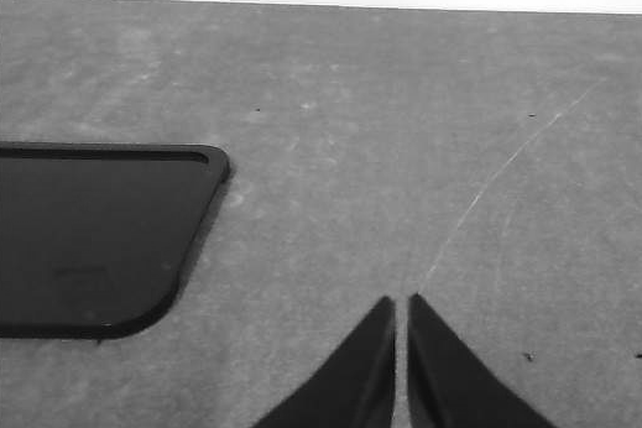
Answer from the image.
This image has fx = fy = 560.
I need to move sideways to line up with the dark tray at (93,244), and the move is 0.164 m left.
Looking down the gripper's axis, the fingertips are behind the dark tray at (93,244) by 0.165 m.
